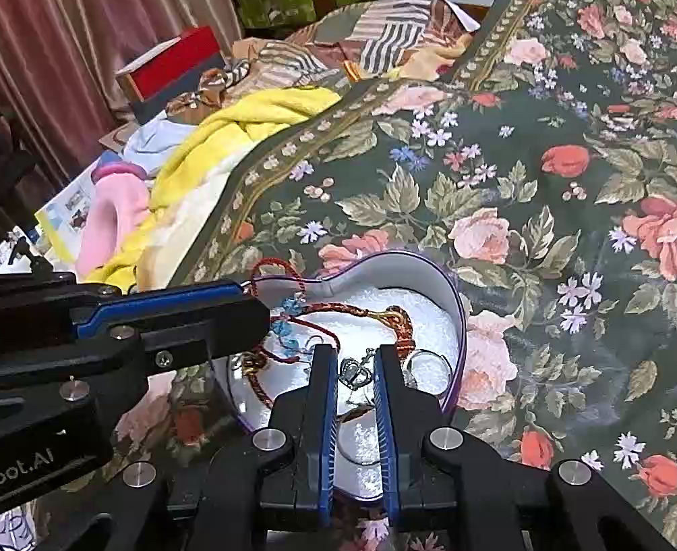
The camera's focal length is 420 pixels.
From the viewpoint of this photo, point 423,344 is 15.7 cm away.
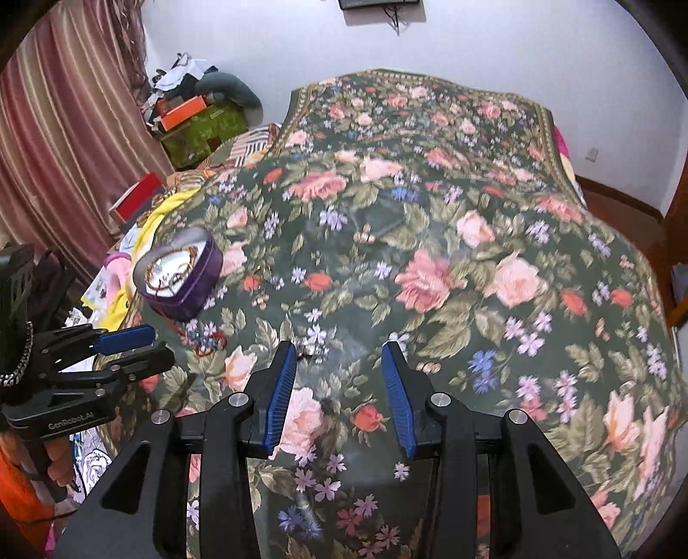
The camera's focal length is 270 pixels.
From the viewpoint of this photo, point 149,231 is 46.2 cm away.
